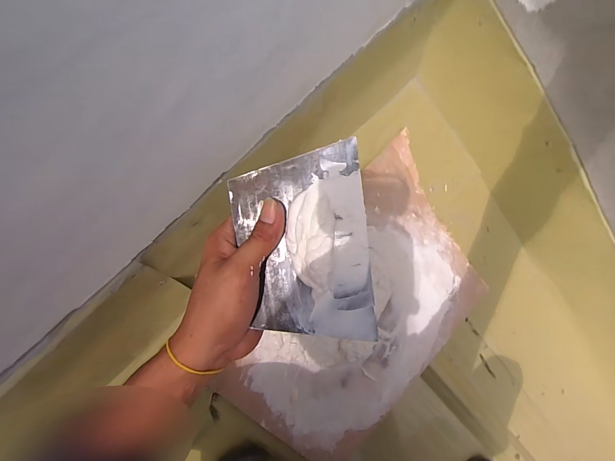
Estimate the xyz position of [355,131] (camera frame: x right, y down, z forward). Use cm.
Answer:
(6.6, -13.6, 47.5)

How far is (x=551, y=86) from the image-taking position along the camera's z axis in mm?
444

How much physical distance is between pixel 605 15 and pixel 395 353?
0.481 metres

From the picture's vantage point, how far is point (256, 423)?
1.560ft

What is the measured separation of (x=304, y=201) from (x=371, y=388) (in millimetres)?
407

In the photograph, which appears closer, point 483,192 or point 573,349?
point 483,192

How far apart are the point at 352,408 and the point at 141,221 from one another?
0.433 m

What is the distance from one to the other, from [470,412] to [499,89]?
0.573m

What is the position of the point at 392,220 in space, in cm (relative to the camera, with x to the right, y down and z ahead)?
(12.7, -1.5, 51.1)

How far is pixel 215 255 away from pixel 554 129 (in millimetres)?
501

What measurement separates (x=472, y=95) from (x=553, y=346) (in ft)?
1.887

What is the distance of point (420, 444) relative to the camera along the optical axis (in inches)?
29.19

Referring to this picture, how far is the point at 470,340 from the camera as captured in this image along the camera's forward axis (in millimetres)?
636

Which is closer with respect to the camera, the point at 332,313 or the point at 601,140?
the point at 332,313

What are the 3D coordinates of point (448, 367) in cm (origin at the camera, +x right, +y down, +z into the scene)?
(26.4, 25.8, 62.6)

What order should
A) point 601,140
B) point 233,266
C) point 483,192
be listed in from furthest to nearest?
1. point 483,192
2. point 601,140
3. point 233,266

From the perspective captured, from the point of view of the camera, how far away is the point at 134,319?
0.361 m

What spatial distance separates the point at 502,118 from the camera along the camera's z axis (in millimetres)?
507

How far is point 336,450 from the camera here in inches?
20.53

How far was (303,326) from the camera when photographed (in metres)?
0.257

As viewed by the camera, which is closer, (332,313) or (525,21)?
(332,313)

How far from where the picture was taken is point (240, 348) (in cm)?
25.8

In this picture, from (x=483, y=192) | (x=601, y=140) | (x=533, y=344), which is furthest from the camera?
(x=533, y=344)
